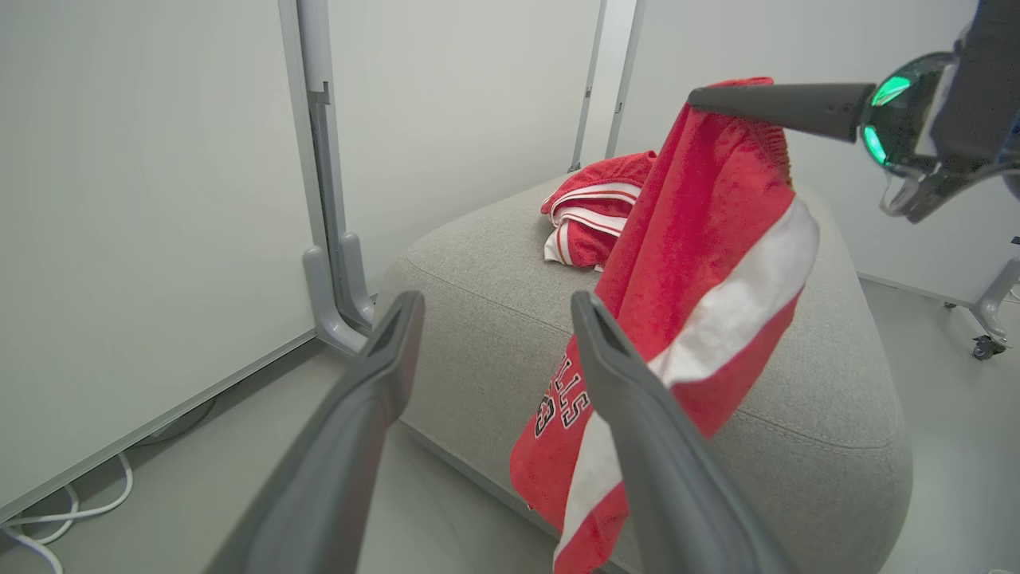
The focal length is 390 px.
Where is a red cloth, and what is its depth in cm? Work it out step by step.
Location: (590, 204)
Edge pixels: (560, 261), (610, 158)
Apparent span = √((610 - 560)² + (261 - 158)²) = 114 px
Real span ≈ 12.0 cm
Distance from the camera = focal length × real span / apparent span = 390 × 12.0 / 114 = 41.1 cm
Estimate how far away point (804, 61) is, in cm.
100.4
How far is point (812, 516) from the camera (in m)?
0.27
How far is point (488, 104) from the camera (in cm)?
94.8
